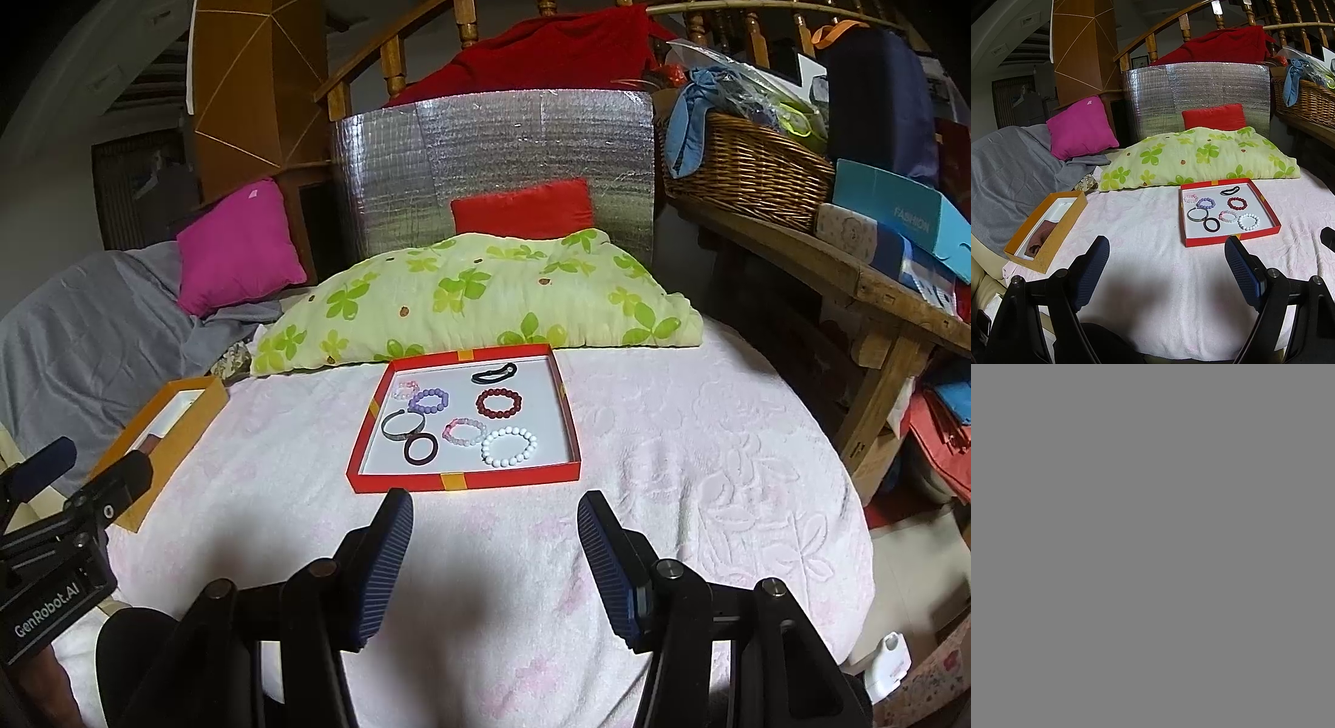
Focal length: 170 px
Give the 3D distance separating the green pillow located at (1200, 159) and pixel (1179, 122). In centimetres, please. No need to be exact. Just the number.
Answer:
60
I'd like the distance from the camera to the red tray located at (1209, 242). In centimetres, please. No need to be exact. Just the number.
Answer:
38
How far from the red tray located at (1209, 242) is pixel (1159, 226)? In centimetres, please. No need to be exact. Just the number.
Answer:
16
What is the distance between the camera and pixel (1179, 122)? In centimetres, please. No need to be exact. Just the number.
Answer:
114
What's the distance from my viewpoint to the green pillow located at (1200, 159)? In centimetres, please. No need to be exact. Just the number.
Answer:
65
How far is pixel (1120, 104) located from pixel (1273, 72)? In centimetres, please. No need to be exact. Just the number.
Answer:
104
